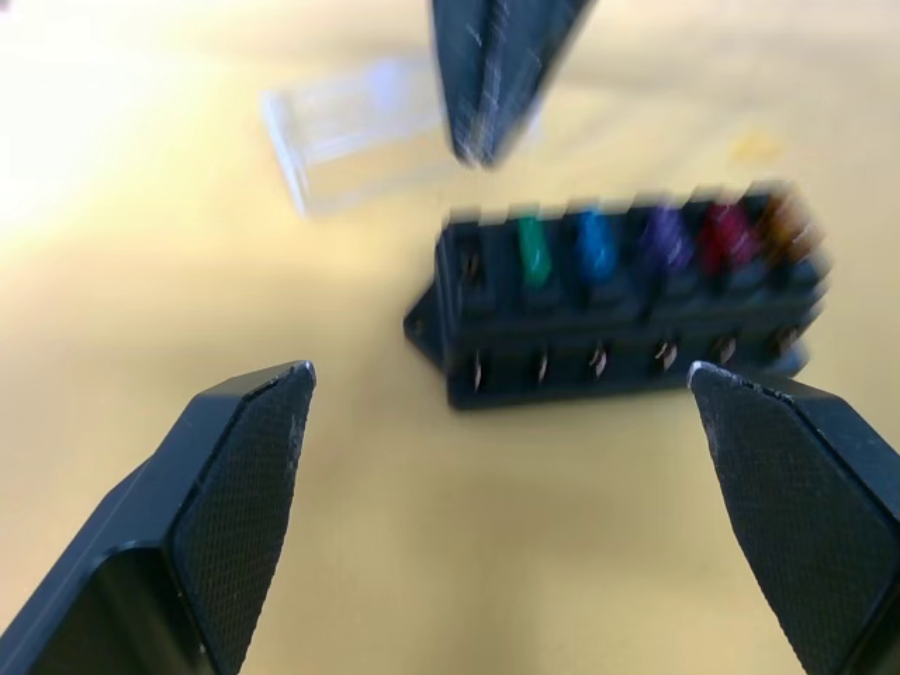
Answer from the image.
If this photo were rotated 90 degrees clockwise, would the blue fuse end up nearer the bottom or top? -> bottom
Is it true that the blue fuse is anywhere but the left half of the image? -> yes
